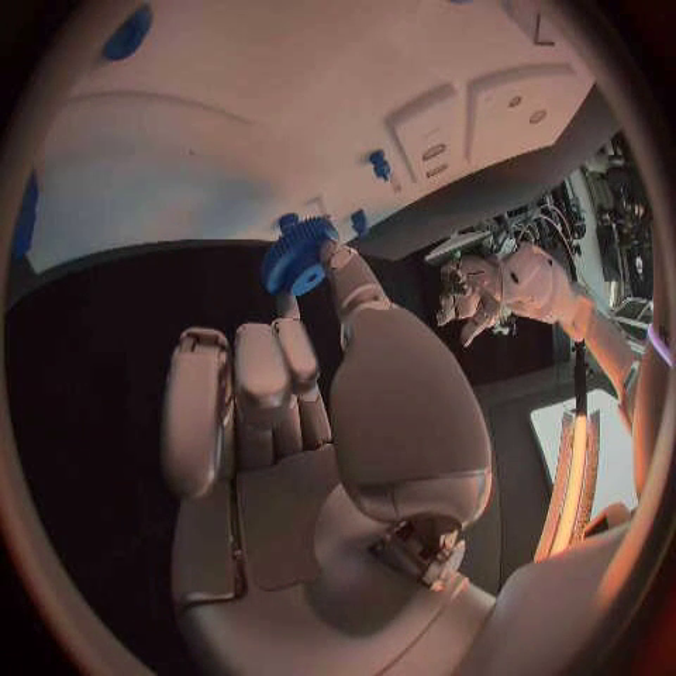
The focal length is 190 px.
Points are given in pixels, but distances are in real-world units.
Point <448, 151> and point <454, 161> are 3 cm apart.
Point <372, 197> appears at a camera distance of 21 cm.
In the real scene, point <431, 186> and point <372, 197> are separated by 9 cm, point to point.
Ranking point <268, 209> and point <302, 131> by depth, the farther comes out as point <268, 209>.
